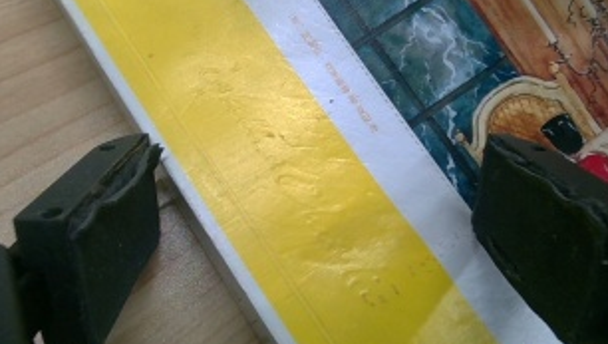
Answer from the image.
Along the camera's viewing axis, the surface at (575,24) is 5 in out.
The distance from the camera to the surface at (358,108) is 4 in.
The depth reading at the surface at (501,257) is 3 in.
